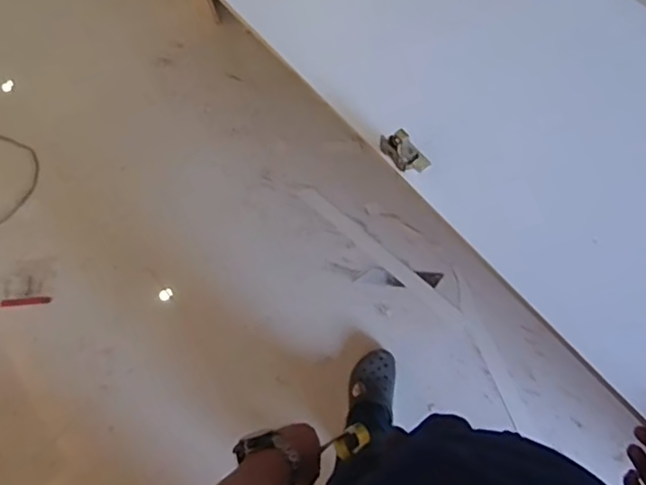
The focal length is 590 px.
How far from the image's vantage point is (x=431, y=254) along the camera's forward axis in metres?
1.539

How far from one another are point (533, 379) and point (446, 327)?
23.2 cm

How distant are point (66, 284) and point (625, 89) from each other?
1.417 m

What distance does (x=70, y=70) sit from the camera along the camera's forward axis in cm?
198.9

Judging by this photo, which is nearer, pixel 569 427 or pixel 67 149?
pixel 569 427

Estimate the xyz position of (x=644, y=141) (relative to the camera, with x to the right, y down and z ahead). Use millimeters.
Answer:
(530, -168, 936)

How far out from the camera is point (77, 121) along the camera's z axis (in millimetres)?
1892

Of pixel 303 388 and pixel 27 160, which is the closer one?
pixel 303 388

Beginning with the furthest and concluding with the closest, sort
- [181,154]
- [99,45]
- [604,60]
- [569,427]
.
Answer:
[99,45] → [181,154] → [569,427] → [604,60]

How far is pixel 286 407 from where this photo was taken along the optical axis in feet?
4.813

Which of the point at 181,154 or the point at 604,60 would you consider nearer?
the point at 604,60

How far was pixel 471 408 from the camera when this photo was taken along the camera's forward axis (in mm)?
1409

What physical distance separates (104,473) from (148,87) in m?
1.129

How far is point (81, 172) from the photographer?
1.802m

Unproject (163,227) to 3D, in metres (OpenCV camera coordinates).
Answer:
(-0.441, -0.047, 1.652)

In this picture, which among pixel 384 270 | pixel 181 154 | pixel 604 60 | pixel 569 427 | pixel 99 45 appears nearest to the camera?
pixel 604 60

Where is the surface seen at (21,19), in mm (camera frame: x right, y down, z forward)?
(-1117, -829, 2133)

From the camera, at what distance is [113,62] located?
1972 mm

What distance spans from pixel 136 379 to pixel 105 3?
4.565 ft

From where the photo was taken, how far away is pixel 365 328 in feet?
4.933

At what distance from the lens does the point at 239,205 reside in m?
1.608

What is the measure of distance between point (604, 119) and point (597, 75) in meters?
0.077

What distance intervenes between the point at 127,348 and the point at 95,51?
108.6 cm
